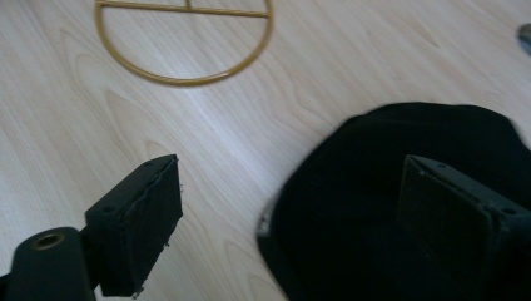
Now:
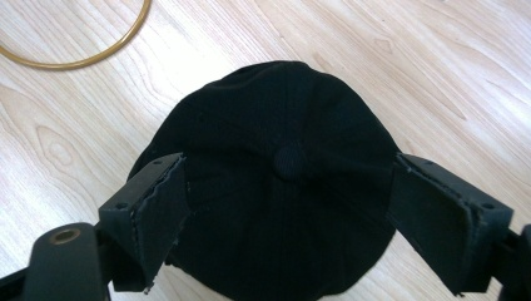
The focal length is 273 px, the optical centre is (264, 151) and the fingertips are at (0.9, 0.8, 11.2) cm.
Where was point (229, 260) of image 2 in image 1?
out of view
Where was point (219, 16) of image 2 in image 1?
[339, 52]
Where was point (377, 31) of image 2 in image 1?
[487, 84]
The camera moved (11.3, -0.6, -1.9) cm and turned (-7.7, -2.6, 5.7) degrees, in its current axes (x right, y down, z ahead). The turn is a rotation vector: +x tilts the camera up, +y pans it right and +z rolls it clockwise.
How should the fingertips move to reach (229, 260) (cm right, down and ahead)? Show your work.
Same point in image 1: out of view, so can't triangulate
Depth by eye ≈ 16.0 cm
Right of the camera = (x - centre x) × depth / focal length = (229 - 264) × 16.0 / 273 = -2.1 cm
Down from the camera = (y - centre y) × depth / focal length = (260 - 151) × 16.0 / 273 = 6.4 cm
From the fingertips = (right, down, depth) - fingertips = (-2.1, 6.4, 16.0) - (0.9, 0.8, 11.2) = (-3.0, 5.6, 4.8) cm
Would the fingertips close on that exact spot? no
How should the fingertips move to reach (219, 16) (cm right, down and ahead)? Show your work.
Same point in image 1: (339, 52)
Lens distortion: small
With the camera's turn undone = (339, 52) rotated by (7.7, 2.6, -5.7) degrees = (345, -2)
Disparity in x = 345 - 219 = 126 px
Pixels from centre = 345 - 264 = 81 px
Depth = (focal length × move right - pixels from centre × move ahead) / disparity = (273 × 11.3 - 81 × (-1.9)) / 126 = (3084.9 - (-153.9)) / 126 = 3238.8 / 126 = 25.7 cm
Right of the camera = (x - centre x) × depth / focal length = (219 - 264) × 25.7 / 273 = -4.2 cm
Down from the camera = (y - centre y) × depth / focal length = (16 - 151) × 25.7 / 273 = -12.7 cm
From the fingertips = (right, down, depth) - fingertips = (-4.2, -12.7, 25.7) - (0.9, 0.8, 11.2) = (-5.1, -13.5, 14.5) cm
Would the fingertips close on that exact spot? no
